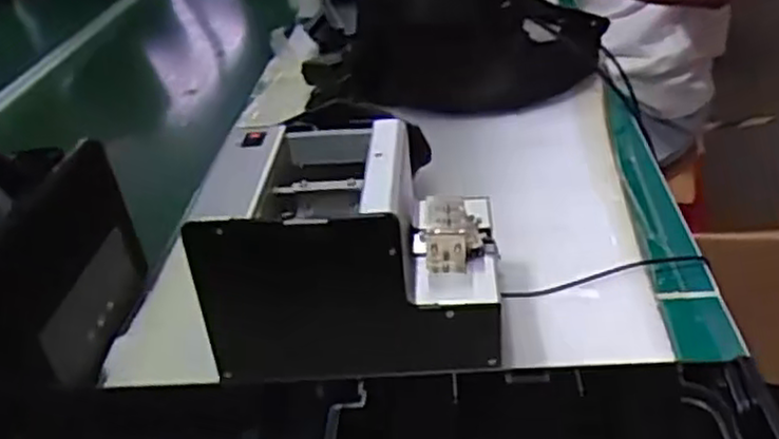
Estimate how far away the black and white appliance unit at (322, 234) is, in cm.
50.5
